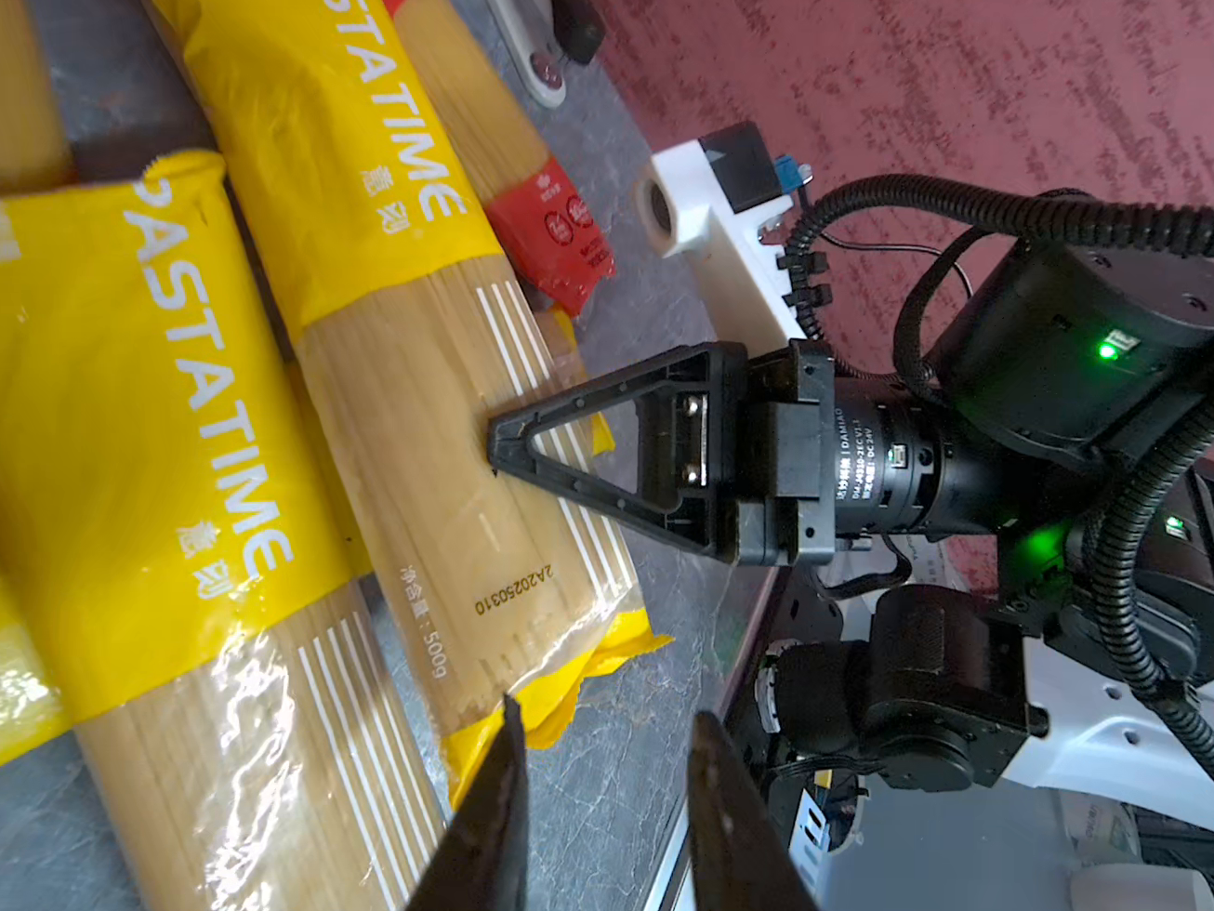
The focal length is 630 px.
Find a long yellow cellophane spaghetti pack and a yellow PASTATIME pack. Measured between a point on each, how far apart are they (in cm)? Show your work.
Long yellow cellophane spaghetti pack: at (508, 572), depth ≈ 20.0 cm
Yellow PASTATIME pack: at (86, 305), depth ≈ 18.4 cm
Gap across the image ≈ 14.4 cm
Depth gap = 20.0 - 18.4 = 1.6 cm
Straight-line distance = √(gap across the image² + depth gap²) = √(14.4² + 1.6²) = 14.5 cm
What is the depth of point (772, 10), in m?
0.501
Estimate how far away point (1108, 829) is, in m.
0.644
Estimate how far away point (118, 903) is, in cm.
19.0
